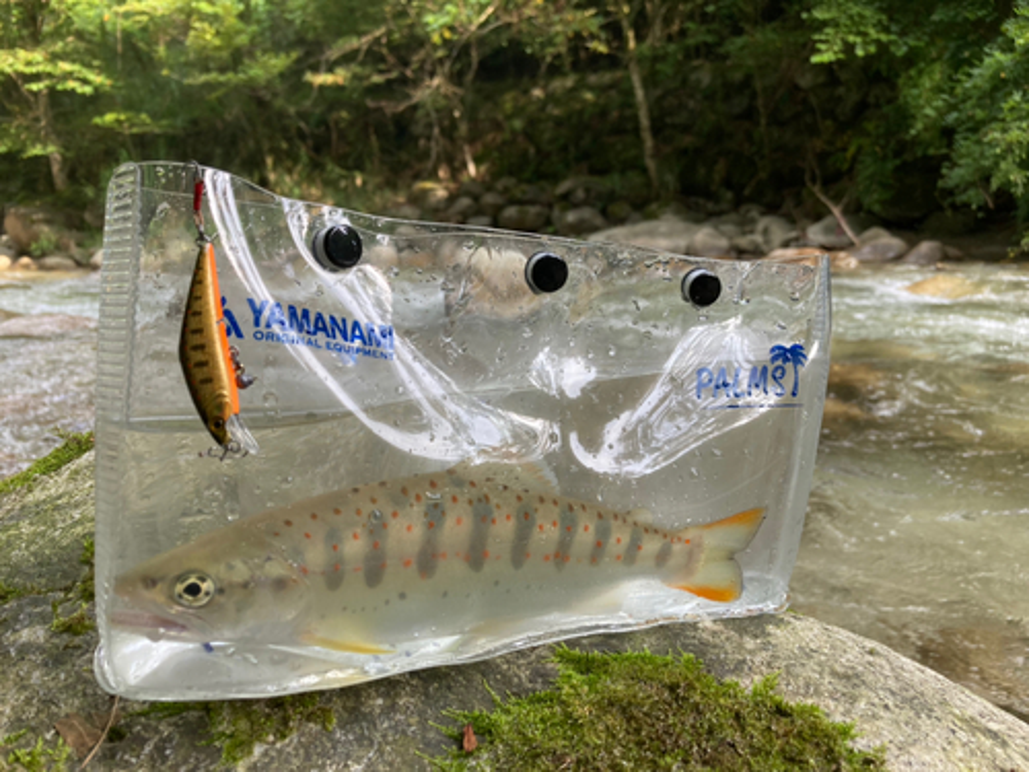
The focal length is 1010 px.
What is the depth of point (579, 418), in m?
0.32
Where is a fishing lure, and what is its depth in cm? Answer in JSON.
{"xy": [213, 348], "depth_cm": 25.4}
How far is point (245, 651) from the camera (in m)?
0.27
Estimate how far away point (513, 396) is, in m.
0.31
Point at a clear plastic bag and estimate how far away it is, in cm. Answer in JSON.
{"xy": [431, 441], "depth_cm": 29.6}
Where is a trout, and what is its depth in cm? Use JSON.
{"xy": [424, 563], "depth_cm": 28.3}
